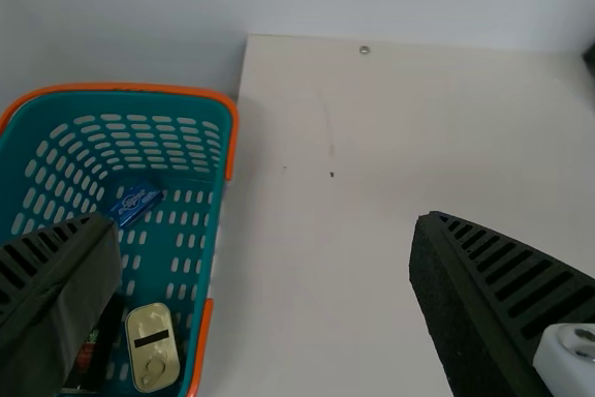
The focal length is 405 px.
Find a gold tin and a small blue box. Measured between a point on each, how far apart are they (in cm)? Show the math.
Gold tin: pixel (154, 349), depth ≈ 48.8 cm
Small blue box: pixel (134, 203), depth ≈ 60.2 cm
Gap in the image plane ≈ 18.6 cm
Depth gap = 60.2 - 48.8 = 11.4 cm
Distance = sqrt(gap in the image plane^2 + depth gap^2) = sqrt(18.6^2 + 11.4^2) = 21.8 cm
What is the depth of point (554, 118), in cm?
53.2
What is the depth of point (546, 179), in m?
0.493
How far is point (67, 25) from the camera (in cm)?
58.5
